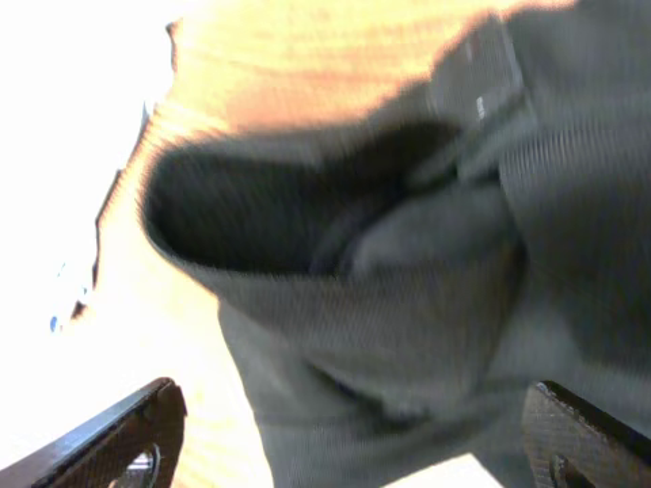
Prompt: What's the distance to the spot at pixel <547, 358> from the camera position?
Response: Estimated at 16.1 cm.

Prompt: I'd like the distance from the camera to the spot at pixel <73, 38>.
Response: Somewhere near 38.8 cm.

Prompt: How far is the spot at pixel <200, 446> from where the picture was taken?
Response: The camera is 28.1 cm from the spot at pixel <200, 446>.

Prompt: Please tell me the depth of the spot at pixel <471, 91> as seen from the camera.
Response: I'd estimate 16.7 cm.

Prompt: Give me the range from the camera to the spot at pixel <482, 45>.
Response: I'd say 16.7 cm.

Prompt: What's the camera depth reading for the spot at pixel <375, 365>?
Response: It's 15.1 cm away.

